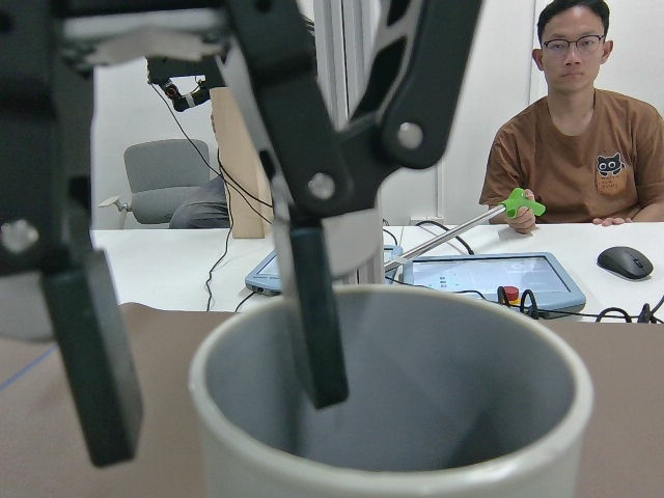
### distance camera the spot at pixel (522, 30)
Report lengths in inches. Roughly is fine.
85 inches

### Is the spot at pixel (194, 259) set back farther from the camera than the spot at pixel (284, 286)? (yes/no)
yes

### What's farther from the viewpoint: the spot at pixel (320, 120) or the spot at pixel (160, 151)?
the spot at pixel (160, 151)

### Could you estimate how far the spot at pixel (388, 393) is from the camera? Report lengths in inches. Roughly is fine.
6 inches

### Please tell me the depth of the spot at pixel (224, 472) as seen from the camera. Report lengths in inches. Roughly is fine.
3 inches

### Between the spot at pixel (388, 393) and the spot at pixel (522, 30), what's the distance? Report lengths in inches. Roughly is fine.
95 inches

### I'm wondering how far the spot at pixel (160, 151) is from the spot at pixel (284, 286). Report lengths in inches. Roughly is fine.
103 inches

